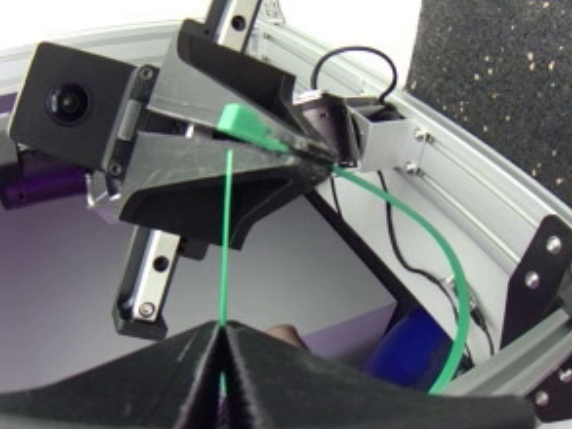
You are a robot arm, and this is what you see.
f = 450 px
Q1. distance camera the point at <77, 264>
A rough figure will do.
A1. ~1.7 m

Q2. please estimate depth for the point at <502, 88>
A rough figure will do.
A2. ~0.4 m

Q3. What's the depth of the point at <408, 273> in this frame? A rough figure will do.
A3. ~0.5 m

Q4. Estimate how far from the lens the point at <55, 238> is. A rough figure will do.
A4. ~1.8 m

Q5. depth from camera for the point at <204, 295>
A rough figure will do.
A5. ~1.7 m

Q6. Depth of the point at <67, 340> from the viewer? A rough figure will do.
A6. ~1.4 m

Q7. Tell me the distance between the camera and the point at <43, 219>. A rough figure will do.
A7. ~1.9 m

